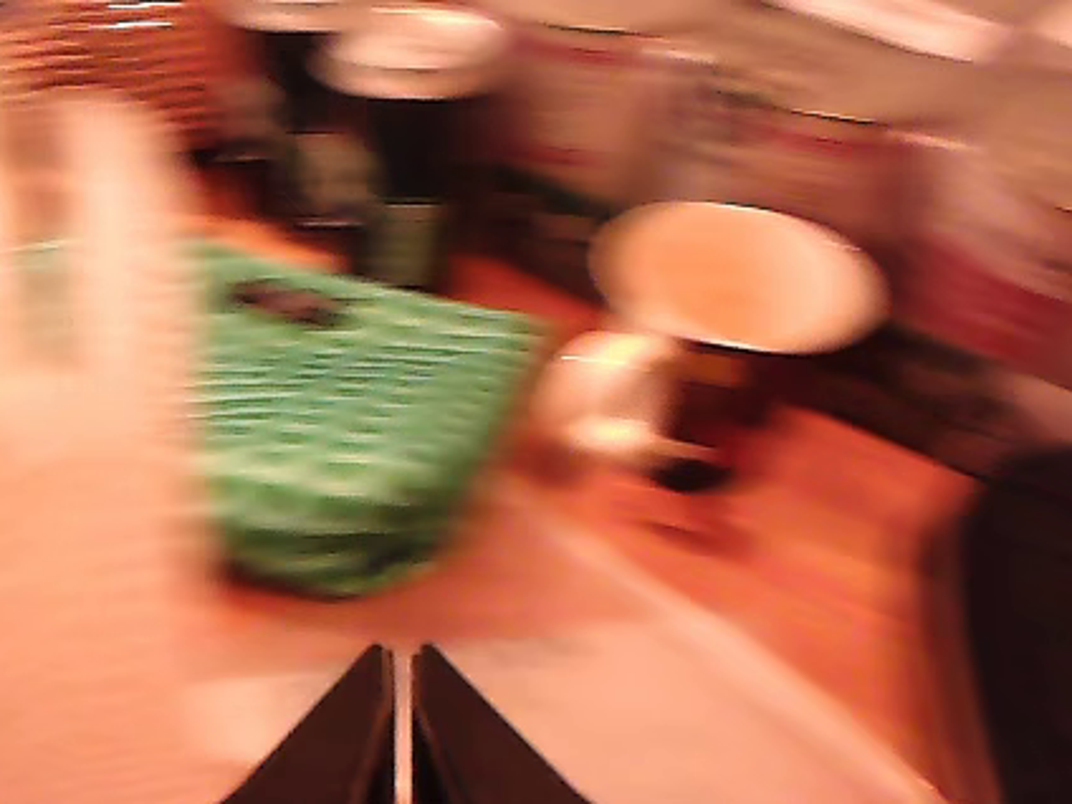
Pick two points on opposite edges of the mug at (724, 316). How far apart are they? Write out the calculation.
Actual span ~ 10.7 cm
Edges: (662, 482), (765, 210)
Apparent span = sqrt((765 - 662)**2 + (482 - 210)**2) = 291 px
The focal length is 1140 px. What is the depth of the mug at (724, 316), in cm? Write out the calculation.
Distance from the camera = focal length * actual span / apparent span = 1140 * 10.7 / 291 = 41.9 cm
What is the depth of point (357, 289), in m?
0.478
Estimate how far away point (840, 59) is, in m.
0.428
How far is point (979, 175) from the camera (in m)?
0.389
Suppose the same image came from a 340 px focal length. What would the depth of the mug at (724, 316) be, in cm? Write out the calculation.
Distance from the camera = focal length * actual span / apparent span = 340 * 10.7 / 291 = 12.5 cm
